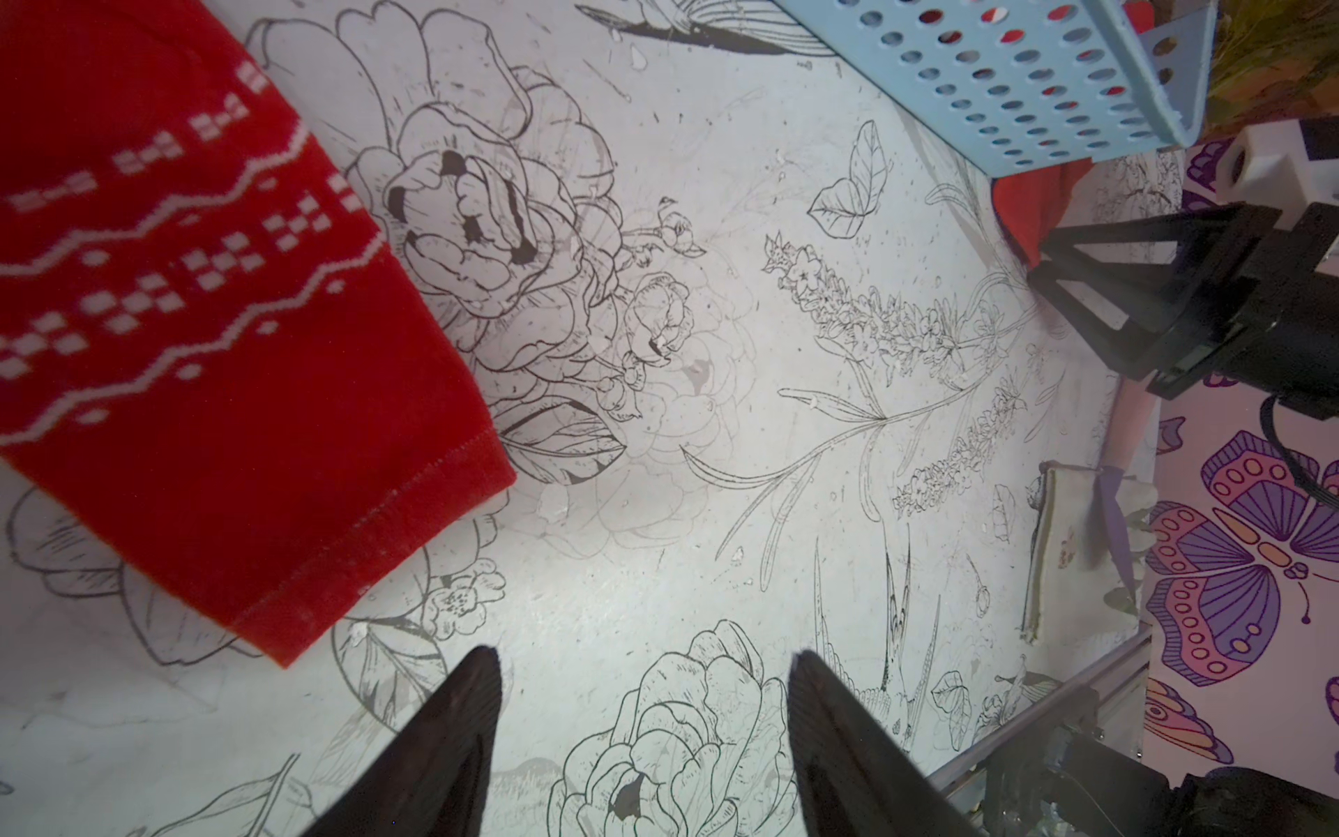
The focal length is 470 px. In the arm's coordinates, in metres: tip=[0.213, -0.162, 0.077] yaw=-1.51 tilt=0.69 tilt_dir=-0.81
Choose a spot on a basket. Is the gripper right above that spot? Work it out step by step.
Basket: pixel (1039, 82)
Spot straight below the gripper: (533, 567)
Offset right in the image: about 0.207 m
Offset up in the image: about 0.179 m
Image right, in the arm's axes = (cos(yaw), sin(yaw)) = (cos(-1.51), sin(-1.51)) = (0.061, -0.998)
Image up, in the arm's axes = (-sin(yaw), cos(yaw)) = (0.998, 0.061)
Move = offset right * image right + offset up * image up = 0.207 * (0.061, -0.998) + 0.179 * (0.998, 0.061) = (0.191, -0.196) m
Goal = tip + move = (0.213, -0.162) + (0.191, -0.196) = (0.404, -0.358) m
Distance to move = sqrt(0.191^2 + (-0.196)^2) = 0.274 m
Lined up (within 0.02 m)? 0.274 >= 0.02, so no
